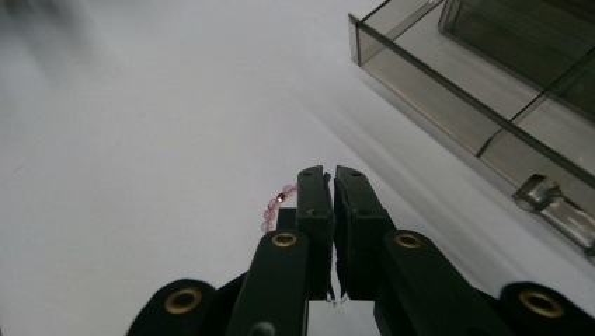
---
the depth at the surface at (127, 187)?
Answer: 18.7 centimeters.
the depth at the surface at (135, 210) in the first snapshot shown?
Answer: 17.8 centimeters.
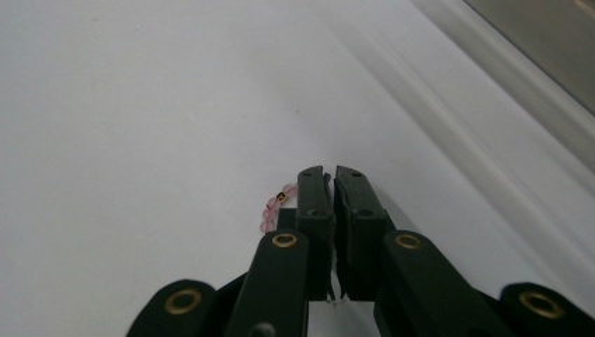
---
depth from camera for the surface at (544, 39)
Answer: 12.7 centimeters.
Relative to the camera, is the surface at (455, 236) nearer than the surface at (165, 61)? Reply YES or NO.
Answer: YES.
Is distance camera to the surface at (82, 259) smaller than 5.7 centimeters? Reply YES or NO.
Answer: NO.
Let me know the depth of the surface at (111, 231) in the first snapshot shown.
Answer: 17.4 centimeters.
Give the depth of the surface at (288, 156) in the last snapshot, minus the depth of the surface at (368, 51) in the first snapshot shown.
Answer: -2.4 centimeters.
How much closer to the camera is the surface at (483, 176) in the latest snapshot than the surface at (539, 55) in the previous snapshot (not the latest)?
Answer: 4.7 centimeters.
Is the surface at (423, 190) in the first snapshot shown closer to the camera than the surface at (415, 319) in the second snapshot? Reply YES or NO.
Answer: NO.
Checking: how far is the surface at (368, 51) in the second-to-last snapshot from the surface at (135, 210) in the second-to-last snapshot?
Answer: 15.5 centimeters.
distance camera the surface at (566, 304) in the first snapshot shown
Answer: 5.3 centimeters.
